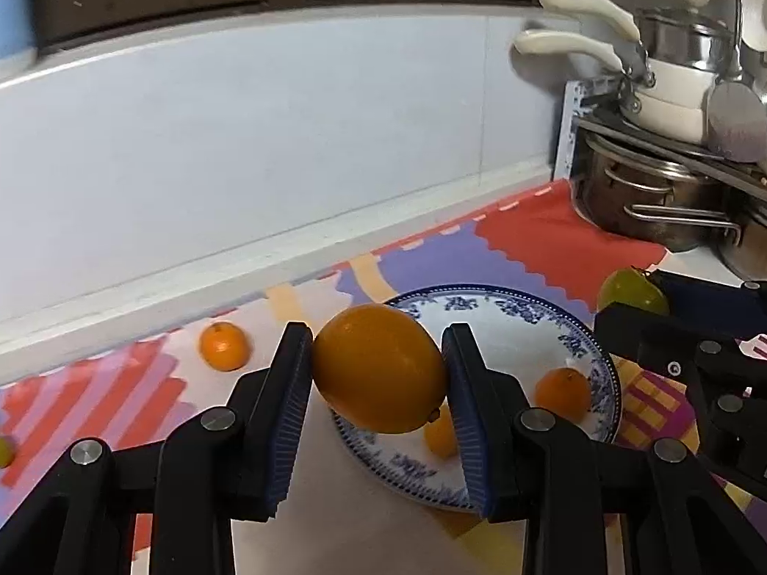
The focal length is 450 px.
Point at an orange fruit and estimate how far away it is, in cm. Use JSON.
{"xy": [380, 369], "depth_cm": 10.0}
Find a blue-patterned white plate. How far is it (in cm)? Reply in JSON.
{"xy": [527, 336], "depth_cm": 35.6}
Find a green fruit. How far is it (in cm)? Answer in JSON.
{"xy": [629, 286], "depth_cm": 14.2}
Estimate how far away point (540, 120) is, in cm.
54.8
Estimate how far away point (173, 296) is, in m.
0.35
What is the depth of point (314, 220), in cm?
42.1
